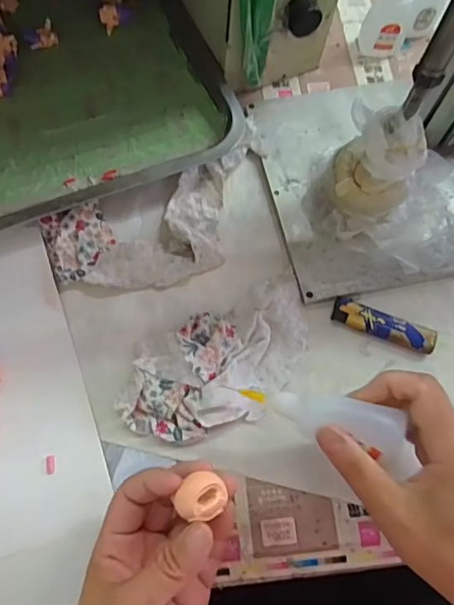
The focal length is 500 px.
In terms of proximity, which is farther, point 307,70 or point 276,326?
point 307,70

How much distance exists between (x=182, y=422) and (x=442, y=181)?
11.67 inches

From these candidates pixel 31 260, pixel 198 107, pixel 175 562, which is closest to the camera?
pixel 175 562

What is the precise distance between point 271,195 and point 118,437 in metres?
0.23

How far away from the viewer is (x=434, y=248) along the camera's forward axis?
1.363ft

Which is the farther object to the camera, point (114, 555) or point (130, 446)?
point (130, 446)

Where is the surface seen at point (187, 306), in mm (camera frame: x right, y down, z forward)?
(-32, 3, 408)

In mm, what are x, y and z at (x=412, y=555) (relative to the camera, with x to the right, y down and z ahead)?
(100, 137, 288)

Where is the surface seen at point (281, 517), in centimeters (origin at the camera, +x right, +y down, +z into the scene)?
(3.7, 14.8, 36.1)

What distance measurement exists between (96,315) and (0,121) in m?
0.20

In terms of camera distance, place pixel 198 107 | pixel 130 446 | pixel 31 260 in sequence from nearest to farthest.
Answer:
1. pixel 130 446
2. pixel 31 260
3. pixel 198 107

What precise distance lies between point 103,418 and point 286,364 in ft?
0.47

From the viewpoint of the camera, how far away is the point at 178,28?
18.31 inches

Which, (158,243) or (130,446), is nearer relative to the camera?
(130,446)

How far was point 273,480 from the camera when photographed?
0.37 m

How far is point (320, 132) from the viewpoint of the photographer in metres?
0.46

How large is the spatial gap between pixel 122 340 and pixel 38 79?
262 mm

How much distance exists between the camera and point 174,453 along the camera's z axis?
1.207 feet

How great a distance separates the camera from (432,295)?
421mm

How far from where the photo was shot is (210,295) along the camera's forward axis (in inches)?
16.17

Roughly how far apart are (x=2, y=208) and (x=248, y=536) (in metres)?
0.31

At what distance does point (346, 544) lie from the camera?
0.36 metres

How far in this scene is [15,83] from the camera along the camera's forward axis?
1.462ft
